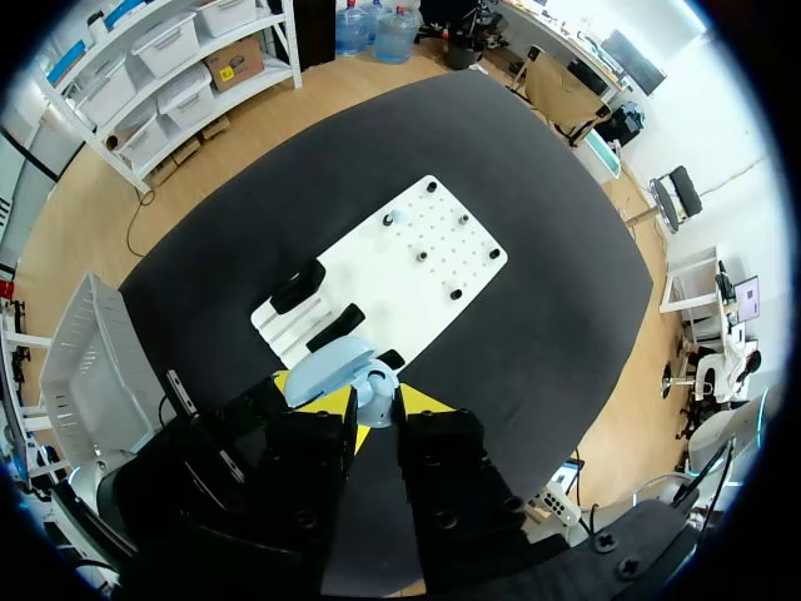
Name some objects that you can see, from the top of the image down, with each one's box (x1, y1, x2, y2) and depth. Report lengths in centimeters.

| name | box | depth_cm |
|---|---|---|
| white pegboard | [252, 175, 508, 368] | 31.0 |
| black plastic part | [270, 259, 325, 314] | 26.2 |
| black plastic part | [307, 303, 365, 352] | 26.0 |
| black plastic part | [377, 349, 406, 371] | 25.0 |

